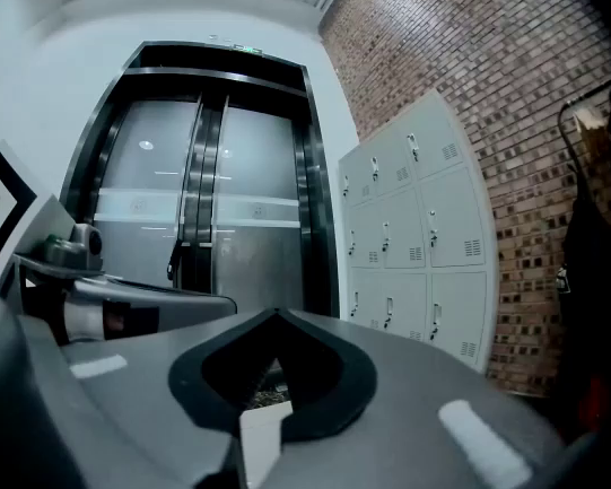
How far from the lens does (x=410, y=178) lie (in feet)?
2.72

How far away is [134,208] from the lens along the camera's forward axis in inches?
30.45

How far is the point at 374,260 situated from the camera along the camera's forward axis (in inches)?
42.77

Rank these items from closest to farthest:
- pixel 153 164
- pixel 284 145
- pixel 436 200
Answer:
pixel 436 200 → pixel 153 164 → pixel 284 145

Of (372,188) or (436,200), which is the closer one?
(436,200)

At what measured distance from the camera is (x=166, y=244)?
2.844 ft

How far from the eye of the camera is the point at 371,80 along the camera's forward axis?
1.31 meters

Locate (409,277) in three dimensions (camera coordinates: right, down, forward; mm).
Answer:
(561, 183, 868)

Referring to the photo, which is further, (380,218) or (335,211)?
(335,211)

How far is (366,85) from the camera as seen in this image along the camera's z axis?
4.526ft

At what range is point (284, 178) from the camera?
54.21 inches

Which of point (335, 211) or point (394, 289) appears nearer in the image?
point (394, 289)

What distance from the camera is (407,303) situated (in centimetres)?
87.2

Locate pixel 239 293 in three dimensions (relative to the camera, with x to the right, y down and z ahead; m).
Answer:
(-0.449, 0.347, 1.123)

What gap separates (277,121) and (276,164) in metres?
0.52

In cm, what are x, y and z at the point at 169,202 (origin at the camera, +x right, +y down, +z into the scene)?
(-88.9, -26.2, 89.3)

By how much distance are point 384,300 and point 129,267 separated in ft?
5.24

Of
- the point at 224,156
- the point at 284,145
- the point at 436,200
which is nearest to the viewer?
the point at 436,200

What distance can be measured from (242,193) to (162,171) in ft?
2.02

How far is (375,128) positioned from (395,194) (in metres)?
0.99

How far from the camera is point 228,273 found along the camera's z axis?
1.10 m

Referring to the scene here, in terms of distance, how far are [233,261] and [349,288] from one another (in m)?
0.88

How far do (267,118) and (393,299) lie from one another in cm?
182.1
